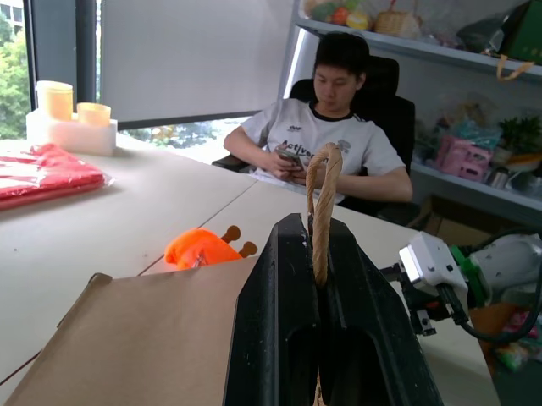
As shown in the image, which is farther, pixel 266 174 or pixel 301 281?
pixel 266 174

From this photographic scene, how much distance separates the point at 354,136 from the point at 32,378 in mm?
1080

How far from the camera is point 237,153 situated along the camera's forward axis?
46.93 inches

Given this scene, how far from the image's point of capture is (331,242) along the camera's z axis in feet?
0.241

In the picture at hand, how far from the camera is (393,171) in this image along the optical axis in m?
1.077

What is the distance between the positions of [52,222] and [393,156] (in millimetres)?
979

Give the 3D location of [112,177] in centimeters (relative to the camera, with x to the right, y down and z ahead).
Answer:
(-27.9, -4.8, 58.7)

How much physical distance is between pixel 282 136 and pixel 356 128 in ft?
0.851

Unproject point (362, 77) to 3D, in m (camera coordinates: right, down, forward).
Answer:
(0.302, -0.419, 1.091)

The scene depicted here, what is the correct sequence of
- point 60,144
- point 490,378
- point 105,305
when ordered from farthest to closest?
1. point 60,144
2. point 490,378
3. point 105,305

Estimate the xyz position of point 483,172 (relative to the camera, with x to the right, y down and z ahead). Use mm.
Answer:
(891, -133, 1381)

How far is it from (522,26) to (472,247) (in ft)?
4.167

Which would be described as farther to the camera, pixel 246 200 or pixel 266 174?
pixel 266 174

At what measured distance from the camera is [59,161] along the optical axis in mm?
539

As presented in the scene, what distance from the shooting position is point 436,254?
0.302 meters

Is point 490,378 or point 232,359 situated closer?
point 232,359

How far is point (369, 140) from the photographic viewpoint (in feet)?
3.725

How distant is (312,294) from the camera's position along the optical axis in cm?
6.2

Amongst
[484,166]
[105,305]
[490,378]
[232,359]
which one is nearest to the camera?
[232,359]

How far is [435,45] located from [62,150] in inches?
54.89

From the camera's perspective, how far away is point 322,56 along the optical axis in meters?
1.052

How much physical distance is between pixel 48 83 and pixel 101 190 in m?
0.266

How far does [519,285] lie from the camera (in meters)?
0.304
